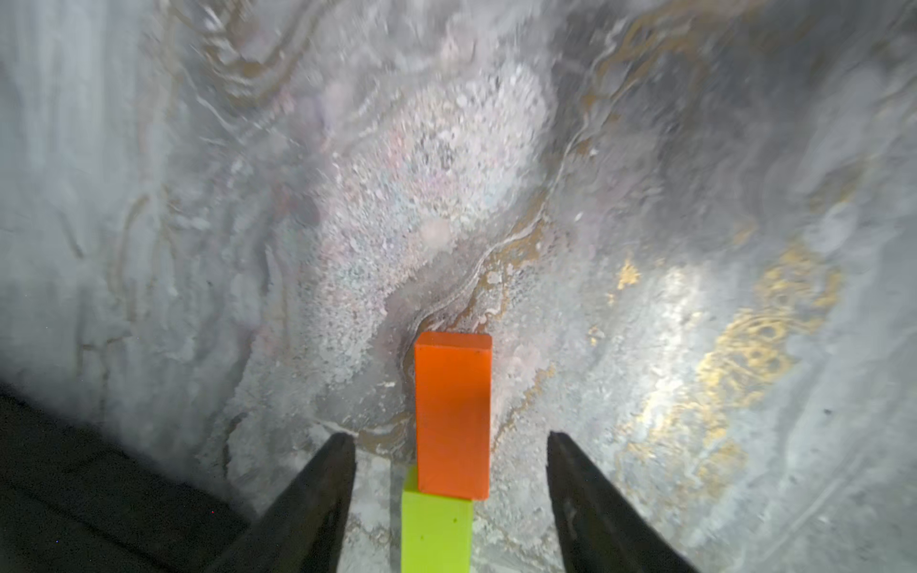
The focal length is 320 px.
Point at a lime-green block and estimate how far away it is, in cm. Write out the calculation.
Position in the image: (435, 531)
Opposite edges: (400, 519), (473, 519)
Size in pixels = 473 − 400 = 73 px
Real size ≈ 3.1 cm
Distance = focal length × real size / size in pixels = 320 × 3.1 / 73 = 13.6 cm
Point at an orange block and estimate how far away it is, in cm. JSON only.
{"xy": [453, 414], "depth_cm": 12.4}
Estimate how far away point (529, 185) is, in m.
0.12
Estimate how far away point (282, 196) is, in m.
0.13
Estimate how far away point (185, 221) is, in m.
0.14
